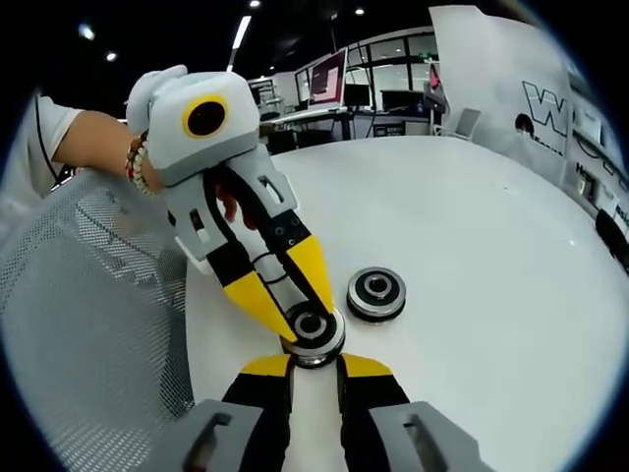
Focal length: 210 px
distance from the surface at [428, 306] to the surface at [357, 283] is roughly 6.3 centimeters
In terms of distance to the camera, between the surface at [357, 283] and the surface at [314, 378] the larger belongs to the surface at [357, 283].
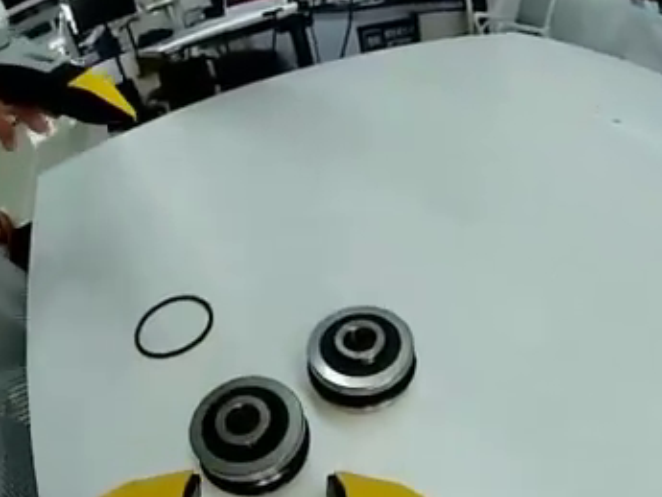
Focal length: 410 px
distance from the surface at [260, 98] to the surface at [334, 250] is roughly 36.2 centimeters
In terms of distance to the camera, between the surface at [334, 250] and the surface at [242, 154] the larger belongs to the surface at [242, 154].
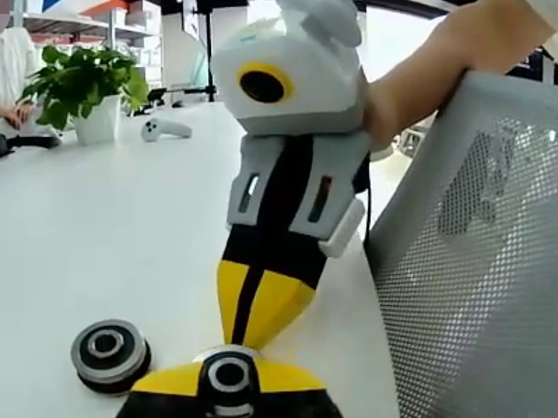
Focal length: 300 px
distance from the surface at [375, 101] to the surface at [23, 178] is roughly 62.3 centimeters
In terms of distance to the camera, between the surface at [418, 62] and the surface at [20, 130] the larger belongs to the surface at [20, 130].
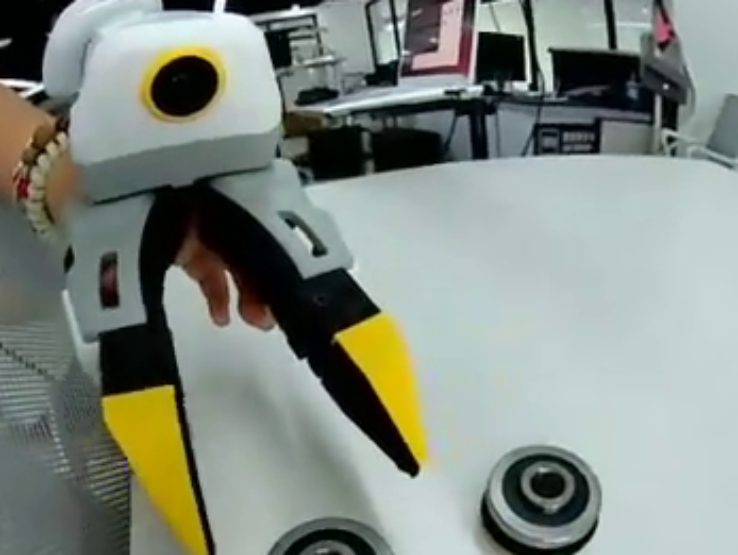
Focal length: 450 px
distance from the surface at [86, 145] to the surface at [128, 113] is roughly 1.7 centimeters
In terms of distance to the camera, between the surface at [243, 160] and the surface at [507, 105] the larger belongs to the surface at [507, 105].
